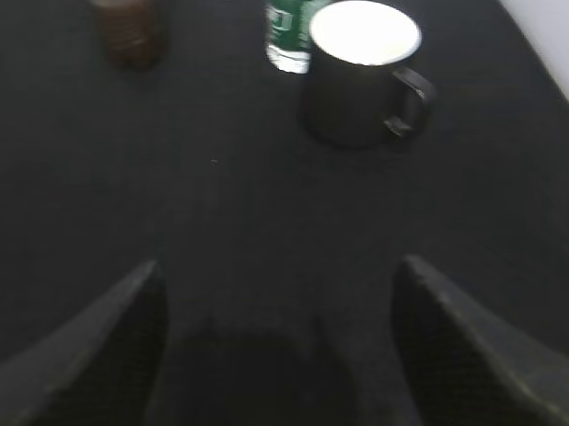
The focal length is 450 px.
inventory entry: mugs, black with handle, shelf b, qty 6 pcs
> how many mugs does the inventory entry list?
6 pcs
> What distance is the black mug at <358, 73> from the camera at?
It's roughly 10.2 inches from the lens.
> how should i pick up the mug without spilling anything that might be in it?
grip it by the handle or around the sides and keep it upright.
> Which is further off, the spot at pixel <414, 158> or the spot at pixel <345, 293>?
It's the spot at pixel <414, 158>.
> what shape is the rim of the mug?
it's round, though it looks like an oval from this angle.
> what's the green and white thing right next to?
the mug
